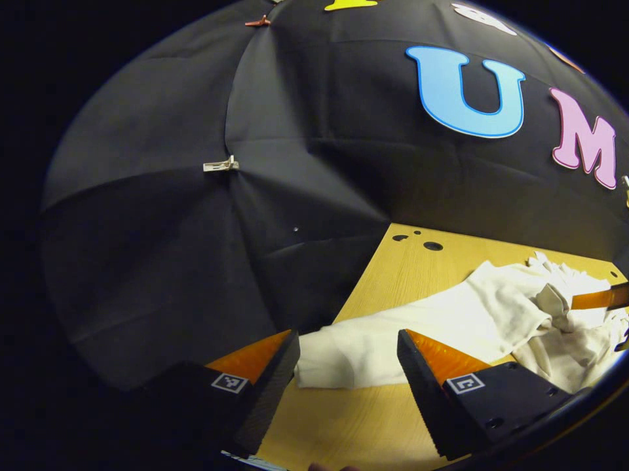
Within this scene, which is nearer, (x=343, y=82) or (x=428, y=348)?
(x=428, y=348)

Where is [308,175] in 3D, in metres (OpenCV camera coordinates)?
(-0.019, -0.182, 0.544)

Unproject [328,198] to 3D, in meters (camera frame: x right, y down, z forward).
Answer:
(0.036, -0.113, 0.554)

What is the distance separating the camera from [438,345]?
3.77 inches

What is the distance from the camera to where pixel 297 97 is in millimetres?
427

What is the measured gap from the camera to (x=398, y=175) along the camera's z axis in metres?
0.476

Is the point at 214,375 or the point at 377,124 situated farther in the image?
the point at 377,124

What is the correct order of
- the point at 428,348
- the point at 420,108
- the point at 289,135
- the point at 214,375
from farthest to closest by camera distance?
1. the point at 289,135
2. the point at 420,108
3. the point at 428,348
4. the point at 214,375

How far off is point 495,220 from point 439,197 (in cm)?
18.2

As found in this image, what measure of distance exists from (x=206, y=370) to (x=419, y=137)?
0.558 metres

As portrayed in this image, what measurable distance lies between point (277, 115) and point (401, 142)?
329 millimetres

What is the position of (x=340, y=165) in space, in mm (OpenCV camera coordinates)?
(62, -208, 514)

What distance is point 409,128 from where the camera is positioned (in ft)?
1.307

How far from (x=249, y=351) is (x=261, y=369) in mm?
21

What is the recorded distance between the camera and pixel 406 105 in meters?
0.368

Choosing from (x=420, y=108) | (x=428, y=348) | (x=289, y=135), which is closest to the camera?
(x=428, y=348)

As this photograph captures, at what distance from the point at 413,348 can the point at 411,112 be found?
20.40 inches

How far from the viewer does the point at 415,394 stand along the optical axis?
71 mm

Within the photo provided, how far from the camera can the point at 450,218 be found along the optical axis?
0.466m

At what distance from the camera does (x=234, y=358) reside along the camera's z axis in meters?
0.096

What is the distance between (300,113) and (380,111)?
199mm

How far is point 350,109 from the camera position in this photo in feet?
1.400
